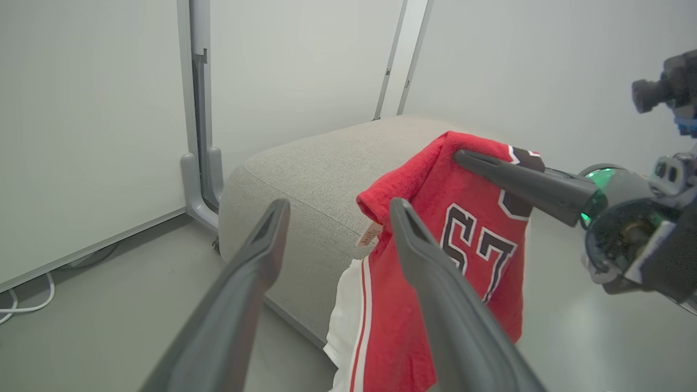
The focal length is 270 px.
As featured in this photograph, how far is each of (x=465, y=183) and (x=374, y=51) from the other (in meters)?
1.300

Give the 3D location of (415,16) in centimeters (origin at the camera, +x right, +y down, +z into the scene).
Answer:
(32.8, -85.0, 129.8)

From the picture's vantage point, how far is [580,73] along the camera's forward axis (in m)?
0.995

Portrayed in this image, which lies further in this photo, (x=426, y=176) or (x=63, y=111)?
(x=63, y=111)

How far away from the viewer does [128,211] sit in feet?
2.079

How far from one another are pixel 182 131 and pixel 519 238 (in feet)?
2.487

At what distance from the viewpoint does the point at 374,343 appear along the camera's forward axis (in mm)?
223

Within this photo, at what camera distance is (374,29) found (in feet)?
4.002

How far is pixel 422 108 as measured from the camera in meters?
1.437

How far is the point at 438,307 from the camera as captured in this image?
62mm

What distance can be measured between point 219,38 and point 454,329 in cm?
80.2

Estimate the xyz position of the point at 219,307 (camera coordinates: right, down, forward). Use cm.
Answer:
(-3.1, 2.8, 6.2)

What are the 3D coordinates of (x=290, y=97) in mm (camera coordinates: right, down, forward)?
(-211, -327, 958)

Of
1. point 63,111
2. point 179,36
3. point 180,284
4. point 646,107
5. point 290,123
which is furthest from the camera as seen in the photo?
point 290,123

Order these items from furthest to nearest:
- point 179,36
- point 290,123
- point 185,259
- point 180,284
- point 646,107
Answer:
1. point 290,123
2. point 185,259
3. point 180,284
4. point 179,36
5. point 646,107

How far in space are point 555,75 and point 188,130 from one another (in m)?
1.333

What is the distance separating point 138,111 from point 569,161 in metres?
1.508

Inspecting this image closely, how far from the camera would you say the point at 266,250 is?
0.079 metres

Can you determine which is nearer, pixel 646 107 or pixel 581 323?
pixel 646 107

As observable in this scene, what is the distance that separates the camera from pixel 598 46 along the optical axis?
36.89 inches

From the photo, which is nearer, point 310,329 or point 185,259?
point 310,329

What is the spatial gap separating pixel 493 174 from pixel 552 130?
1.236m

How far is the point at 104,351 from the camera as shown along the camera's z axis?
477mm
